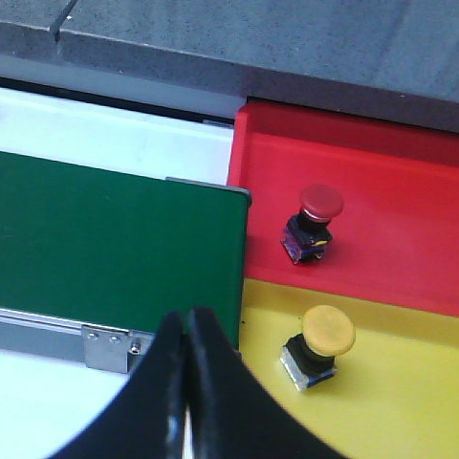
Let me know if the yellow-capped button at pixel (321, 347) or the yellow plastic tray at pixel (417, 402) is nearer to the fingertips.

the yellow-capped button

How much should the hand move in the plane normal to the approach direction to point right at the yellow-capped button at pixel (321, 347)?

3.6 inches to the right; 5.1 inches down

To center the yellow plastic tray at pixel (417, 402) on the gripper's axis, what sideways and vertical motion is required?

7.3 inches to the right; 8.0 inches down

